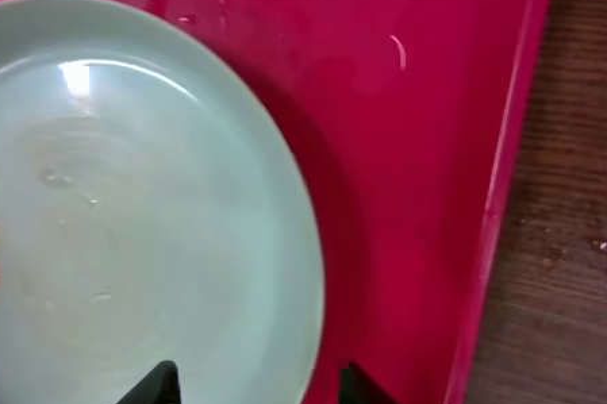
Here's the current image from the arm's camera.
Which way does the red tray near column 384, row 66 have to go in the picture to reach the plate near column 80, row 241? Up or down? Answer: down
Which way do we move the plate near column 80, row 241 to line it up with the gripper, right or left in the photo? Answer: right
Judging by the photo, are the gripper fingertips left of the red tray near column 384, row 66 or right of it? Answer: left
